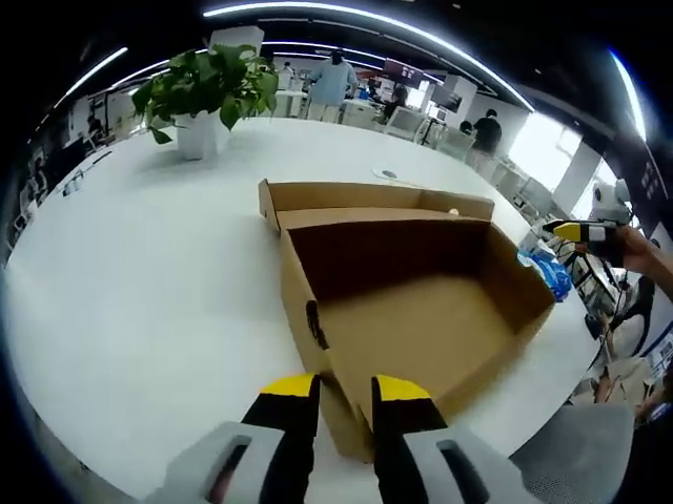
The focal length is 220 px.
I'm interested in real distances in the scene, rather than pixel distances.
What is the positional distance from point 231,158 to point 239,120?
509 millimetres

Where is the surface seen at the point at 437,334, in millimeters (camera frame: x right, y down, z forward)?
(94, 62, 208)

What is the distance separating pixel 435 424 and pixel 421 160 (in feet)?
2.802

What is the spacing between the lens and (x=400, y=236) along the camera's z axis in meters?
0.204

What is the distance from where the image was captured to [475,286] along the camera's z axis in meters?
0.277

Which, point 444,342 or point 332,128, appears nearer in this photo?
point 444,342

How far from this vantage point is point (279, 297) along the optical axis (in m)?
0.215

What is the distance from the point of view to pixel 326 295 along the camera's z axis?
0.210 meters

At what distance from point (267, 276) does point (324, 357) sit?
0.148 meters

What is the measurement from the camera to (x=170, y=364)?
0.138 m

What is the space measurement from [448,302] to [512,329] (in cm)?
11.4

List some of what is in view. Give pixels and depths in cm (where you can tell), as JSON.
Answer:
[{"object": "plant", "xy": [205, 89]}, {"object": "white counter", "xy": [137, 273]}, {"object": "box", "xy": [410, 305], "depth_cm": 22.7}]

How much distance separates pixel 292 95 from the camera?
2.119m

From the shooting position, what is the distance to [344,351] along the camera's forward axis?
0.177m

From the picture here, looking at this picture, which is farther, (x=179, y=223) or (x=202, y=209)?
(x=202, y=209)

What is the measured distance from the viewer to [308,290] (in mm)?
120

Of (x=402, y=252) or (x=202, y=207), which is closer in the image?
(x=402, y=252)

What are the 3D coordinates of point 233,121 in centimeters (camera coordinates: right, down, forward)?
(-21.6, -29.4, 31.0)
